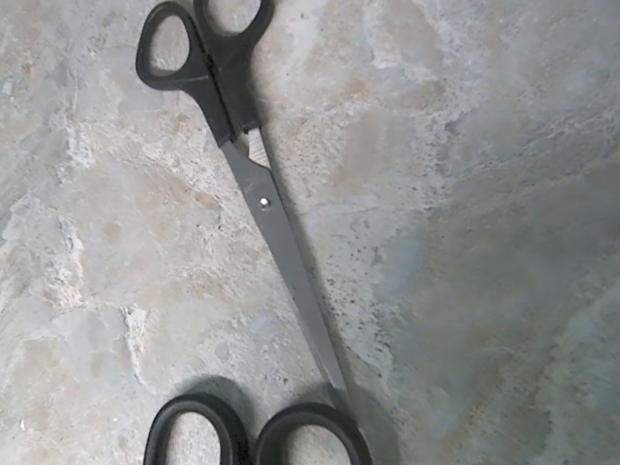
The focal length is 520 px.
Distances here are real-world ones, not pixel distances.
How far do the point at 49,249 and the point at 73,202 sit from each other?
0.064ft

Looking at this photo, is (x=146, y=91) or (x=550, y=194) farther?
(x=146, y=91)

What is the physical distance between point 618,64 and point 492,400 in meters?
0.090

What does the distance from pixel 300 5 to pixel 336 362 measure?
110mm

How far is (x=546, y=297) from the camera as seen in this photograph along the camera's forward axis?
0.155m

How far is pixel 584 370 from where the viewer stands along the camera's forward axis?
0.151 meters

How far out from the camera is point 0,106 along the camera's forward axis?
19.7 centimetres

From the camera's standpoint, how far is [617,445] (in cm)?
14.8

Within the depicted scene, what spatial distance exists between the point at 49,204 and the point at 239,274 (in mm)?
82

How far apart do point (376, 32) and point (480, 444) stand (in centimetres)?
11.6

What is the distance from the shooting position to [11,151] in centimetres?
19.2

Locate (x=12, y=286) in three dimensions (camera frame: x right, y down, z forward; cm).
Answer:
(-11.6, 2.0, 18.2)

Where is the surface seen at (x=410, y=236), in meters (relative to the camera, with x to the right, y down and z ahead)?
(0.027, 0.001, 0.163)

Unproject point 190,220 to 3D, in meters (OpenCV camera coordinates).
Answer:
(-0.042, -0.004, 0.175)

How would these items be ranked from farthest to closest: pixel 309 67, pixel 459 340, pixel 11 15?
pixel 11 15, pixel 309 67, pixel 459 340

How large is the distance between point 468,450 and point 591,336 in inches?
1.60

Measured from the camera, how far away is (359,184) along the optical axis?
168mm

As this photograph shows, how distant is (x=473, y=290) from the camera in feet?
0.519

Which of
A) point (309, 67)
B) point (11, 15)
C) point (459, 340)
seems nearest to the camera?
point (459, 340)

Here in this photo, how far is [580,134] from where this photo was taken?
162mm

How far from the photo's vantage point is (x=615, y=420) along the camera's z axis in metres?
0.149

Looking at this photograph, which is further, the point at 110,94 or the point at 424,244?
the point at 110,94

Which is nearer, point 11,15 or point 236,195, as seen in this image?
point 236,195
